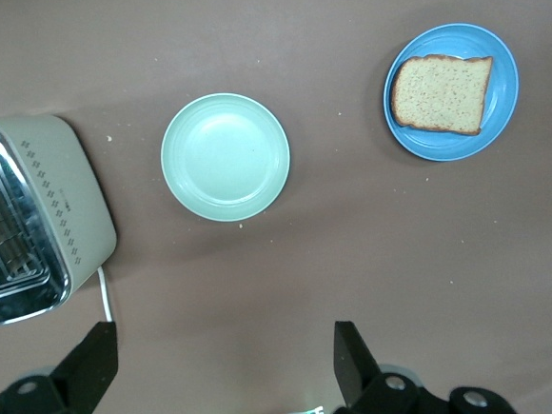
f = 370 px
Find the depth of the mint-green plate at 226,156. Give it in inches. Roughly 23.0 in.
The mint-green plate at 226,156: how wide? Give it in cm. Roughly 19.8 cm.
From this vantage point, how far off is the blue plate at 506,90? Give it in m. Roughly 0.541 m.
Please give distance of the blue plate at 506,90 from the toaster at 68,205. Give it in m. Roughly 0.646 m.
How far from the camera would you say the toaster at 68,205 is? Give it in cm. Roughly 48.7 cm.
